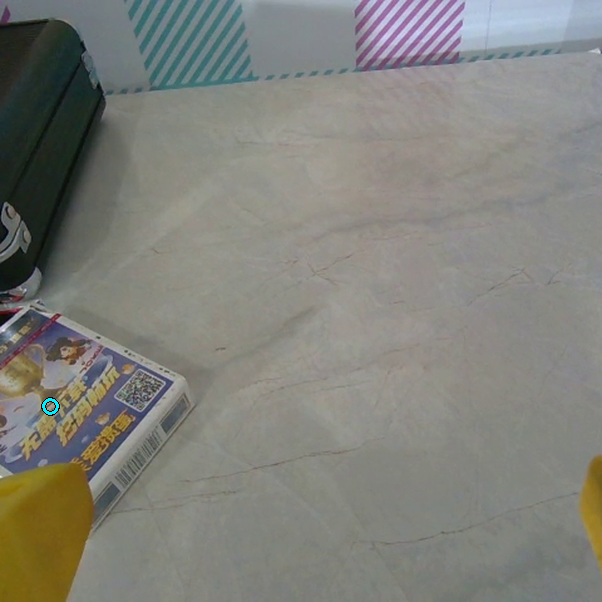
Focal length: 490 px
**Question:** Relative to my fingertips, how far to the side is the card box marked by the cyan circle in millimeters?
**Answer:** 102 mm left

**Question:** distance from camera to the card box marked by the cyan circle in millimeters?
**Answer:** 177 mm

